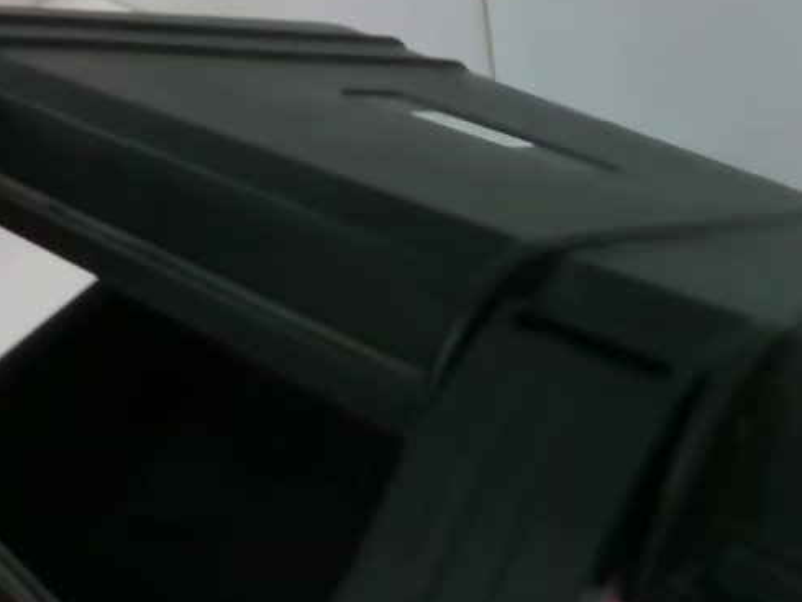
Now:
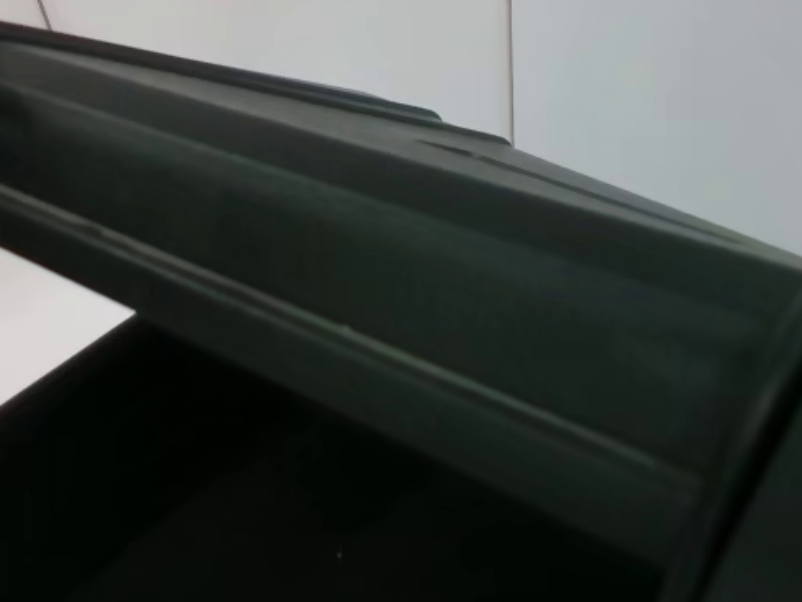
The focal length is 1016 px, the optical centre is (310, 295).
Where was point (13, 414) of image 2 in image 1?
[46, 343]
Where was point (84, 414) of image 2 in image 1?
[108, 340]
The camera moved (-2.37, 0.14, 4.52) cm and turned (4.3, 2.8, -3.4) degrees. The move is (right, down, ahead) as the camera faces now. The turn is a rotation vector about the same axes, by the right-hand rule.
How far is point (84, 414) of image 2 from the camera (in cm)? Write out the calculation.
In image 1: (108, 340)
Lens distortion: small
Corrected for the turn = (108, 340) rotated by (-4.3, -2.8, 3.4) degrees = (50, 404)
Shift in x = 50 − 84 = -34 px
Pixels from centre = 50 − 310 = -260 px
Depth = (focal length × move right − pixels from centre × move ahead) / shift = (1016 × (-2.37) − (-260) × 4.52) / (-34) = (-2407.92 − (-1175.2)) / (-34) = -1232.72 / (-34) = 36.3 cm
